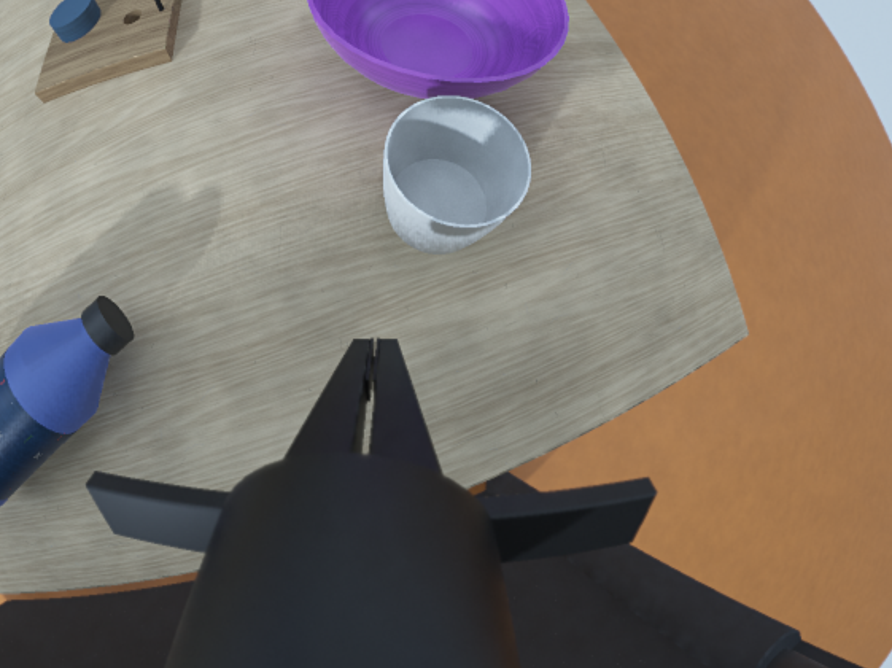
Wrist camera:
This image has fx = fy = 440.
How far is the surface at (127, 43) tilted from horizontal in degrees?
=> 0
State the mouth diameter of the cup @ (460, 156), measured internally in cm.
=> 6.8
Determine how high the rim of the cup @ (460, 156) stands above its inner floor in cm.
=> 5.9
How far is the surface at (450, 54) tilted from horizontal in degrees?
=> 0
